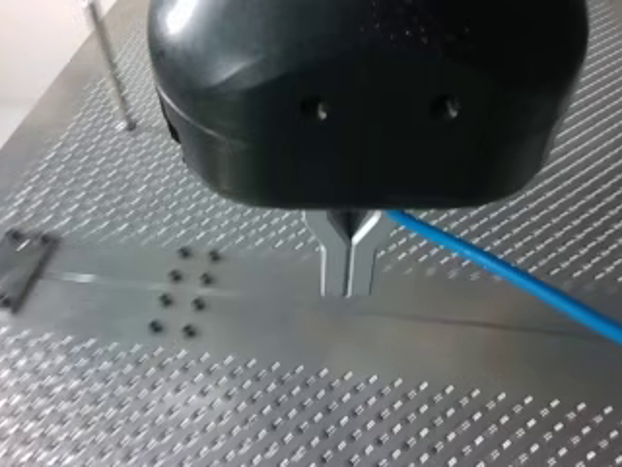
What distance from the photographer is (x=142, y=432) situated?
44.2 centimetres

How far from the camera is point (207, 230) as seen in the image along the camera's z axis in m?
0.592

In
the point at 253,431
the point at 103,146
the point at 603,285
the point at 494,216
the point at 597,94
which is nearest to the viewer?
the point at 253,431

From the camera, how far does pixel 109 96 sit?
76.3 cm

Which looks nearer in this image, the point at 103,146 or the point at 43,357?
the point at 43,357

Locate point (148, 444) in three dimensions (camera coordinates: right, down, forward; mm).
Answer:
(-121, 157, 436)

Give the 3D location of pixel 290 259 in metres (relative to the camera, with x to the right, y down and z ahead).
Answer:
(-0.020, 0.025, 0.564)

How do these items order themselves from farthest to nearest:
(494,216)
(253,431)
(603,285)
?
(494,216)
(603,285)
(253,431)

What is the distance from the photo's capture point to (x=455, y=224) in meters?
0.597

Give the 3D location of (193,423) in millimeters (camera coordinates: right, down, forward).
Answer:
(-90, 145, 446)

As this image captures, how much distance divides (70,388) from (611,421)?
41.9 cm

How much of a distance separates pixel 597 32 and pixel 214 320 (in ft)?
2.349

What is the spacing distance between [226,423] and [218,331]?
85 millimetres

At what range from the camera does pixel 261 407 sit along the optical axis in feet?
1.494

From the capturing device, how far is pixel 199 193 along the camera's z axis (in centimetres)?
63.2

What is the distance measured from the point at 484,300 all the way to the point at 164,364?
0.285 m

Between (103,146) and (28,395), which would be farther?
(103,146)

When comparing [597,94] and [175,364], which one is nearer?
[175,364]

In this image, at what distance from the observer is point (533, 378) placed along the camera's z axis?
47.4cm

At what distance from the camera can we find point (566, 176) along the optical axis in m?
0.649

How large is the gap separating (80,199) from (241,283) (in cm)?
21.4

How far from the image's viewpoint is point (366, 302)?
1.733 ft

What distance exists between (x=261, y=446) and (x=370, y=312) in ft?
0.500
